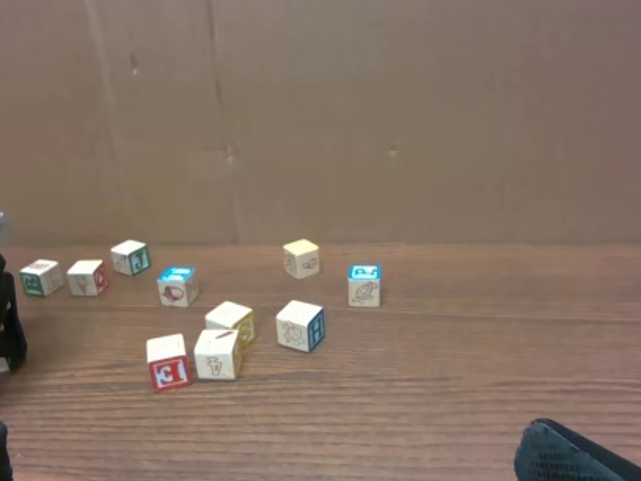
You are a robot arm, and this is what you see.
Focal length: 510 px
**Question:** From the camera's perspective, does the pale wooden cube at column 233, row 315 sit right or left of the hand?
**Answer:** left

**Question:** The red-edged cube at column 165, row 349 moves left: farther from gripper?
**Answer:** yes

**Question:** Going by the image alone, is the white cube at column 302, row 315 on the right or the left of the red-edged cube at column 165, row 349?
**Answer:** right

